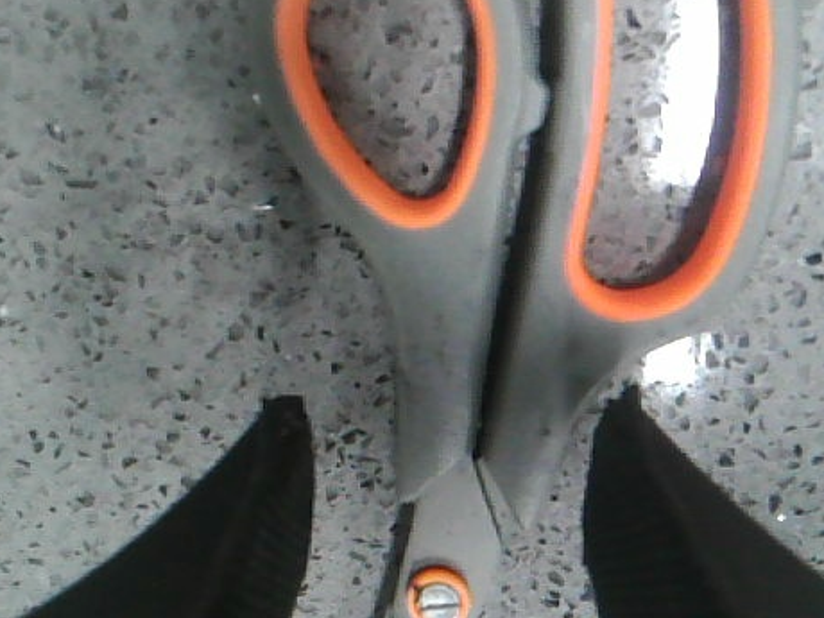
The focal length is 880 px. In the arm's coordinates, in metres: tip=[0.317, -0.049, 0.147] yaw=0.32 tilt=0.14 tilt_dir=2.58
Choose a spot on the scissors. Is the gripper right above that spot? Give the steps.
Scissors: at (507, 344)
Where the gripper would land: (460, 397)
Offset right in the image ≈ 0.006 m
Offset up in the image ≈ 0.009 m
Image right, in the arm's axes = (cos(yaw), sin(yaw)) = (cos(0.32), sin(0.32)) = (0.949, 0.315)
Image up, in the arm's axes = (-sin(yaw), cos(yaw)) = (-0.315, 0.949)
Move = offset right × image right + offset up × image up = 0.006 × (0.949, 0.315) + 0.009 × (-0.315, 0.949) = (0.003, 0.010) m
Target = tip + move = (0.317, -0.049) + (0.003, 0.010) = (0.320, -0.039) m
Distance to move = √(0.003² + 0.010²) = 0.010 m
Lined up (within 0.02 m)? 0.010 < 0.02, so yes
